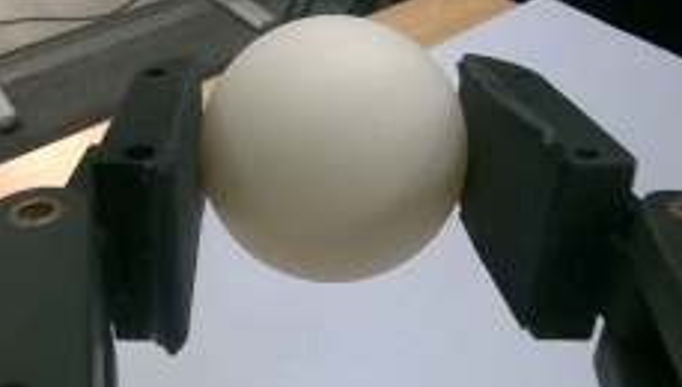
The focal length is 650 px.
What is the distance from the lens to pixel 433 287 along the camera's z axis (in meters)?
0.384

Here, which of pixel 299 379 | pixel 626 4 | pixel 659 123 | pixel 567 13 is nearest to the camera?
pixel 299 379

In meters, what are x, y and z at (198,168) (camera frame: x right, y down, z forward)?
(-0.024, -0.004, 0.104)

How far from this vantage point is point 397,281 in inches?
15.11

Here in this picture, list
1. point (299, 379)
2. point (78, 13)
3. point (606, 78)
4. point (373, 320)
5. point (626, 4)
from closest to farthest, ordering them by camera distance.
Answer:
1. point (299, 379)
2. point (373, 320)
3. point (606, 78)
4. point (626, 4)
5. point (78, 13)

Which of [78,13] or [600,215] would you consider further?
[78,13]

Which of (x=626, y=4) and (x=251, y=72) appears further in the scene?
(x=626, y=4)

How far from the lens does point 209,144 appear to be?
106 millimetres

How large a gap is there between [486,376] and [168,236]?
293 millimetres

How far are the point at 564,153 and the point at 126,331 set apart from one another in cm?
6.3

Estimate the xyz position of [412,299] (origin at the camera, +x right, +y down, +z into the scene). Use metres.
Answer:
(0.040, 0.060, 0.375)

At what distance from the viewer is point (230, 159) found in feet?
0.340

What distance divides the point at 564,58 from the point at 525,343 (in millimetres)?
316

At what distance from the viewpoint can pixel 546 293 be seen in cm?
9.1

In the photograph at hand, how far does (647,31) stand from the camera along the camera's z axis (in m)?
1.314

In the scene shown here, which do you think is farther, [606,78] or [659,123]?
[606,78]

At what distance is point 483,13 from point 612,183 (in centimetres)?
63.1

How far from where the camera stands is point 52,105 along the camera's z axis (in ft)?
5.048

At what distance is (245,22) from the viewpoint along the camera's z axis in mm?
1896

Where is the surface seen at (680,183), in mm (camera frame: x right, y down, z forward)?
(237, -8, 473)

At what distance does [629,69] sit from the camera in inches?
22.67

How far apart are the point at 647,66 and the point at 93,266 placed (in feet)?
1.987
